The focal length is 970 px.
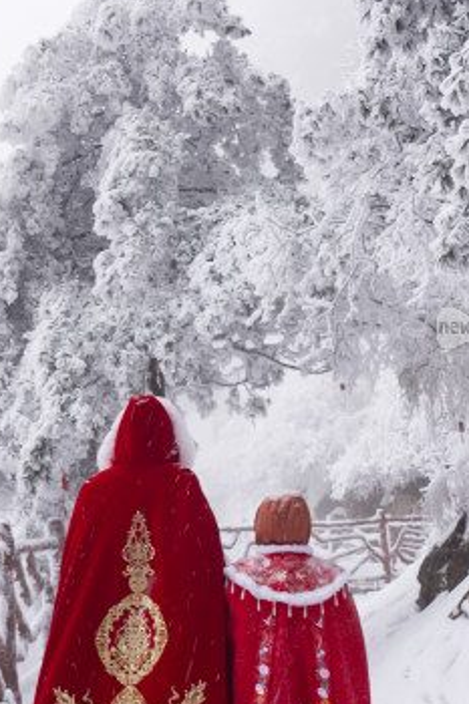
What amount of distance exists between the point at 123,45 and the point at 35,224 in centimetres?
263

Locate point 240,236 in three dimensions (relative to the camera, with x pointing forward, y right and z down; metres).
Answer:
(10.56, 0.06, -1.27)

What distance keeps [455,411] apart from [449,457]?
179cm

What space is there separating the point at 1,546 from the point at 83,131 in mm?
7197

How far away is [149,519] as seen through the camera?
441 centimetres

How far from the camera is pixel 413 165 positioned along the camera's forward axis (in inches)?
312

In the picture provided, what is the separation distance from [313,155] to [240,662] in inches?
236

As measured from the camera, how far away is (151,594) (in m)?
4.32

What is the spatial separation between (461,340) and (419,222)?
5.80ft

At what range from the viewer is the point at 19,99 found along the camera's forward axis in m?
12.3

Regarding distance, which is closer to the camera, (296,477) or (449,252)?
(449,252)

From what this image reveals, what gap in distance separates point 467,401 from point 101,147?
19.2 ft

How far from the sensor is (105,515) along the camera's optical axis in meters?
4.41

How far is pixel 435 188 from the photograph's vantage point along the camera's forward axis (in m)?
6.70

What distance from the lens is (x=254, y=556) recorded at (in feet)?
15.9

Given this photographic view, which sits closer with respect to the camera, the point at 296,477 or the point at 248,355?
the point at 248,355

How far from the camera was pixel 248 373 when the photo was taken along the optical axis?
12109 millimetres

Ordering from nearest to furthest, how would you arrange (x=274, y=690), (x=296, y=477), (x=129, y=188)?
(x=274, y=690) < (x=129, y=188) < (x=296, y=477)

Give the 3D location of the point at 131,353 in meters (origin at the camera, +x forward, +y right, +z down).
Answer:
(10.90, -1.16, 0.01)

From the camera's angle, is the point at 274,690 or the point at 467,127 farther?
the point at 467,127

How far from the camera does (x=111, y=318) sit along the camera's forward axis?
36.5 ft

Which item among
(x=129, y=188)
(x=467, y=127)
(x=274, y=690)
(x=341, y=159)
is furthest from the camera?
(x=129, y=188)

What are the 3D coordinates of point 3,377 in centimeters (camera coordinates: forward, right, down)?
(1231, -295, 32)
